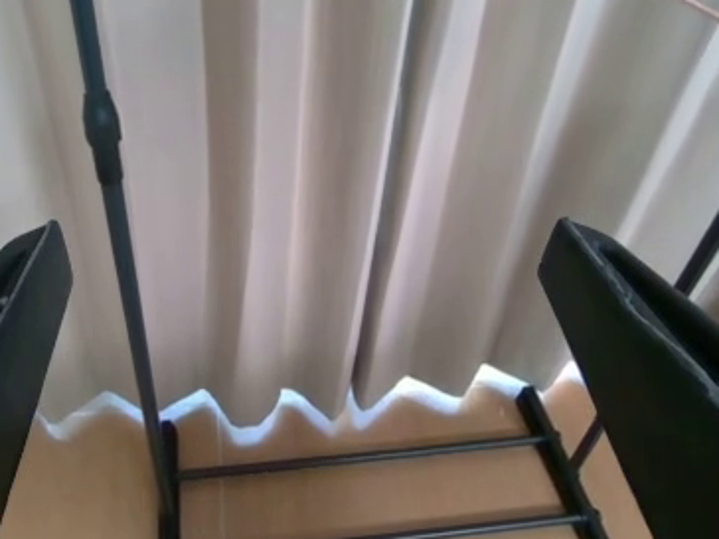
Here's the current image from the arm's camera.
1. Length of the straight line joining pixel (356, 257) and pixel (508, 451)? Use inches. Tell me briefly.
Measured in 3D, the distance from pixel (356, 257) to pixel (508, 451) is 23.6 inches.
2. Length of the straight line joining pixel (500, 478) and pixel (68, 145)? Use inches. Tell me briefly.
Measured in 3D, the distance from pixel (500, 478) to pixel (68, 145) is 39.9 inches.
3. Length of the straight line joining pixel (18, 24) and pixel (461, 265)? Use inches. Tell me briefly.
Measured in 3D, the distance from pixel (18, 24) to pixel (461, 265) is 31.1 inches.
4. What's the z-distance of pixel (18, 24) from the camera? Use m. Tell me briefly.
Measured from the camera, pixel (18, 24) is 0.765 meters away.
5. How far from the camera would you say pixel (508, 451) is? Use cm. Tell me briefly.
Looking through the camera, pixel (508, 451) is about 138.4 centimeters away.
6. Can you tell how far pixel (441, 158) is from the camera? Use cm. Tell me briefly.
Pixel (441, 158) has a depth from the camera of 100.2 centimeters.
